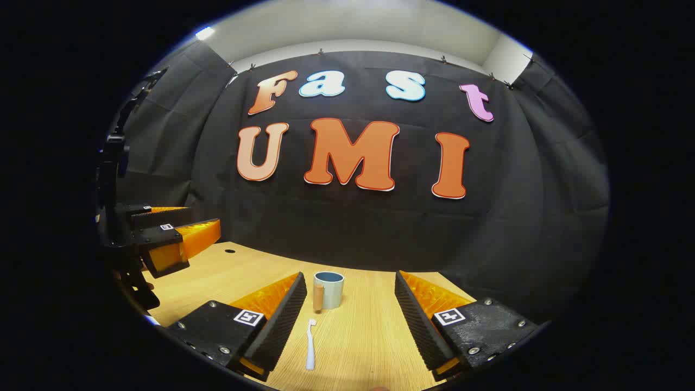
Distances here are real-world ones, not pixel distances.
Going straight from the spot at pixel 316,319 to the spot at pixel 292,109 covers 944 millimeters.
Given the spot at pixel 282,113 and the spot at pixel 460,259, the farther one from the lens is the spot at pixel 282,113.
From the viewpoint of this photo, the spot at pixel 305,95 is 734 millimeters away.
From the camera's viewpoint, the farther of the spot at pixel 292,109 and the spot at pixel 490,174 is the spot at pixel 292,109.
